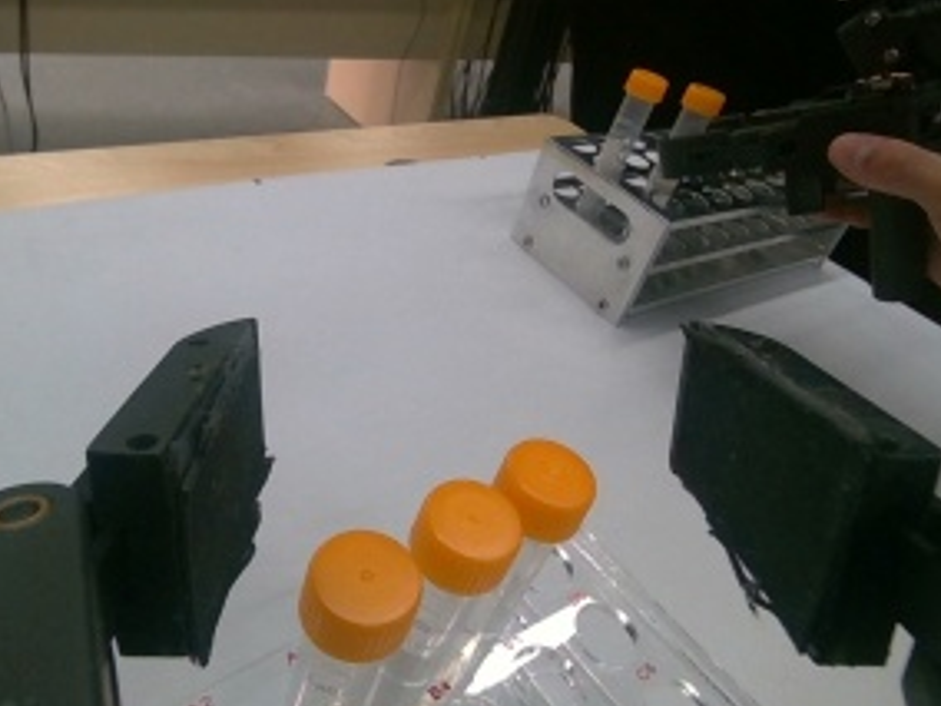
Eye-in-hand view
In the real world, how wide is the orange cap at pixel (468, 535)? Approximately 20 mm.
